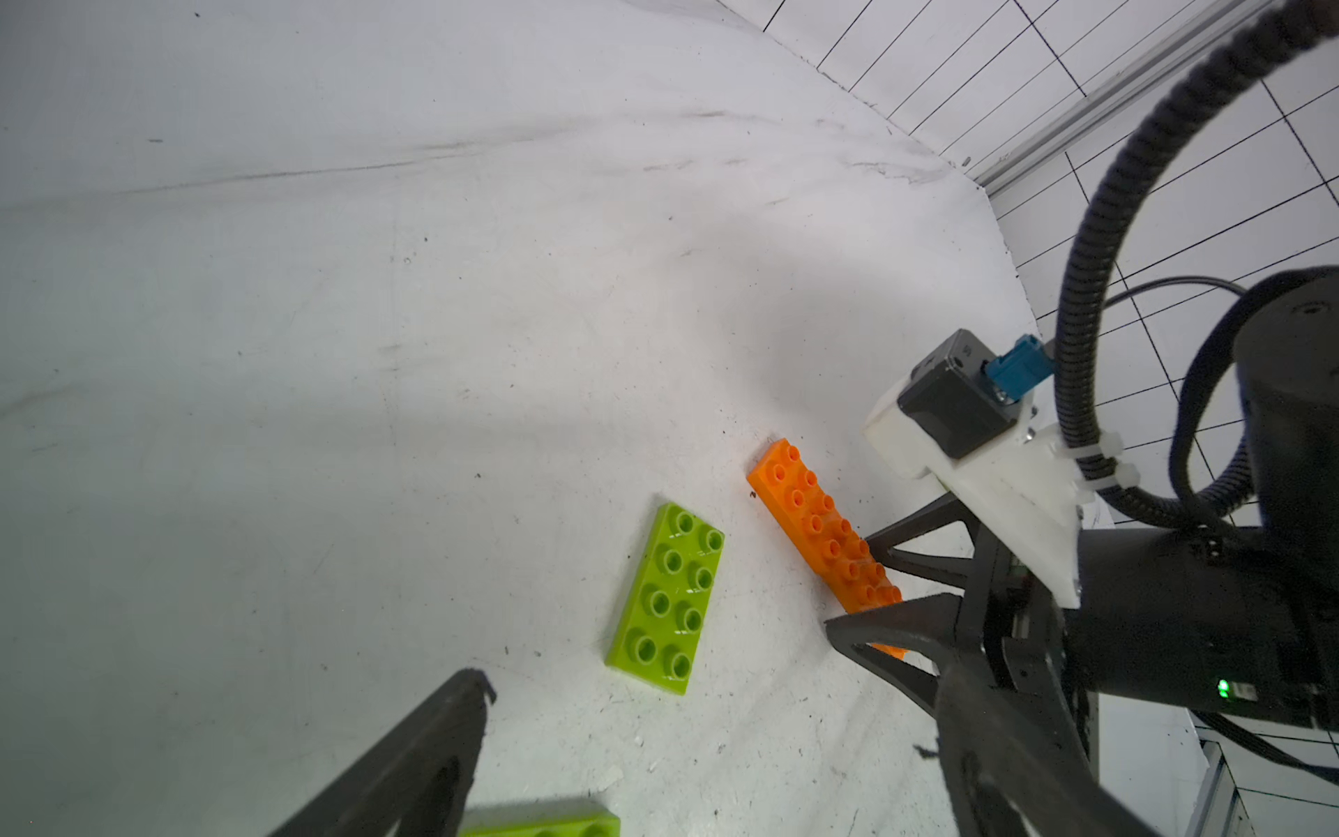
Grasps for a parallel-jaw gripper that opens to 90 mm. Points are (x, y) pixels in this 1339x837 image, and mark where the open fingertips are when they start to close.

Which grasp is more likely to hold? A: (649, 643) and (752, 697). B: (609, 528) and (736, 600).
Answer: B

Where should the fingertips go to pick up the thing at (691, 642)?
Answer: [[612, 563], [718, 621]]

